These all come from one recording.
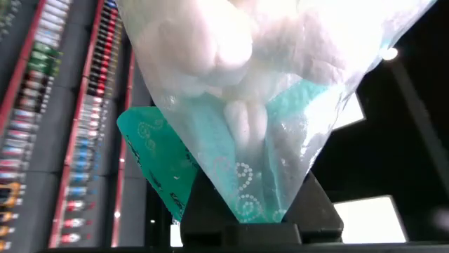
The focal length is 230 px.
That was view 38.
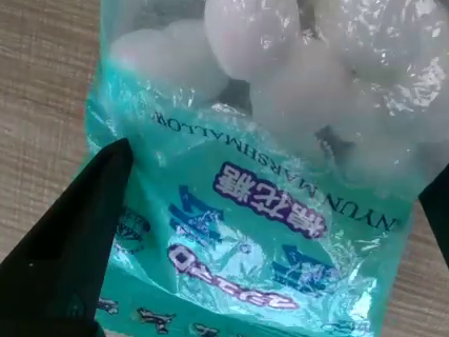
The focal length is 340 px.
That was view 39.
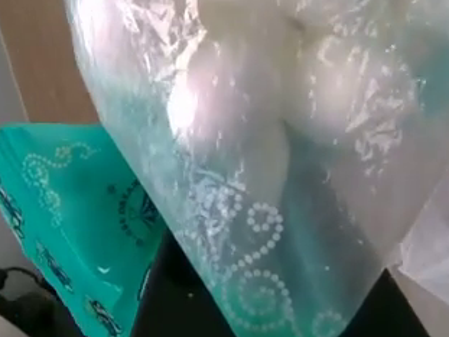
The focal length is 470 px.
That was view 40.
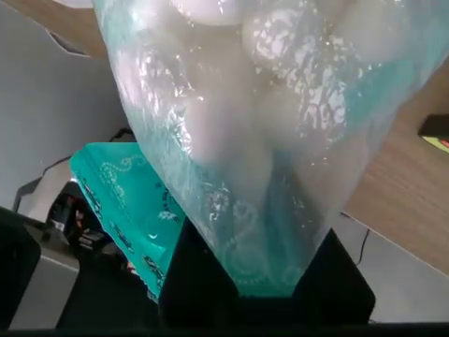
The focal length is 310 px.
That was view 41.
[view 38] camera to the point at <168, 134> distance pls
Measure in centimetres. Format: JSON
{"answer_cm": 9.3}
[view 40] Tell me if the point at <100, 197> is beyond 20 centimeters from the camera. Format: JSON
{"answer": false}
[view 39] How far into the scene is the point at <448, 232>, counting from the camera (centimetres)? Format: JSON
{"answer_cm": 9.7}
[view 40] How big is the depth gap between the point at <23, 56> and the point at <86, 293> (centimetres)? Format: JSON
{"answer_cm": 29.7}
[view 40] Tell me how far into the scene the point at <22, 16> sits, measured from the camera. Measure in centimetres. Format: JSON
{"answer_cm": 39.8}
